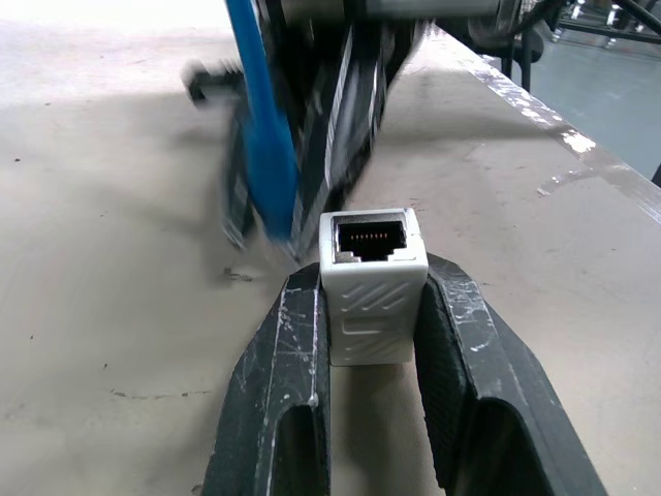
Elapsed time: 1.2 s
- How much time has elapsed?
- The elapsed time is 1.2 s.
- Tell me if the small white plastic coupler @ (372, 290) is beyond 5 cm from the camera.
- yes
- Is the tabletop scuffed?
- Yes, the tabletop has marks and worn patches.
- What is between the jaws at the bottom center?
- A white Ethernet coupler
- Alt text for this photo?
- A gripper holds a small white Ethernet coupler above a worn tabletop, with a blurry second gripper and a blue cable behind it.
